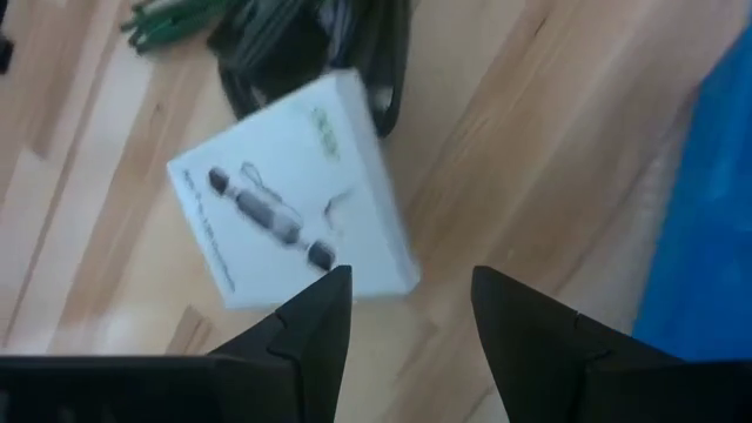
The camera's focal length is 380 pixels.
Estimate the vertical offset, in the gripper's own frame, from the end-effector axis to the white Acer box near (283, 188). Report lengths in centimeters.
up: 1.1
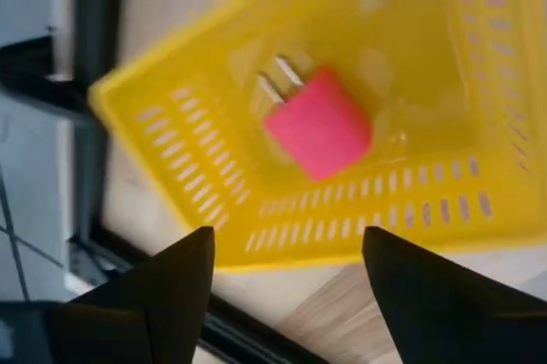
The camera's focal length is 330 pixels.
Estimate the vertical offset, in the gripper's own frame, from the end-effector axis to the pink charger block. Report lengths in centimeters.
up: 2.9
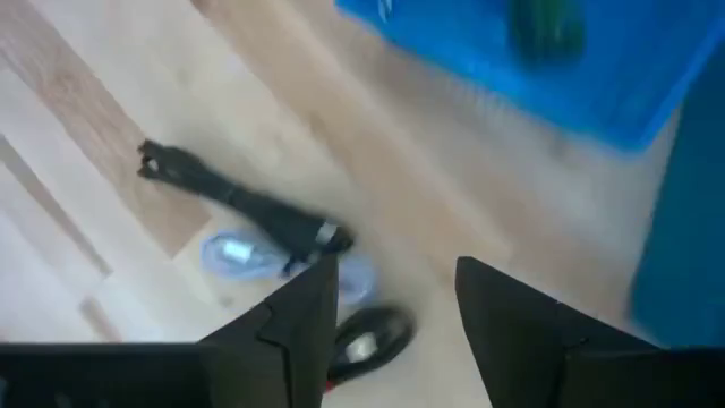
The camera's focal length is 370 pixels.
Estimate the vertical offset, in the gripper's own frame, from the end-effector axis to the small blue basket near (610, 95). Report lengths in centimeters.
up: 4.3
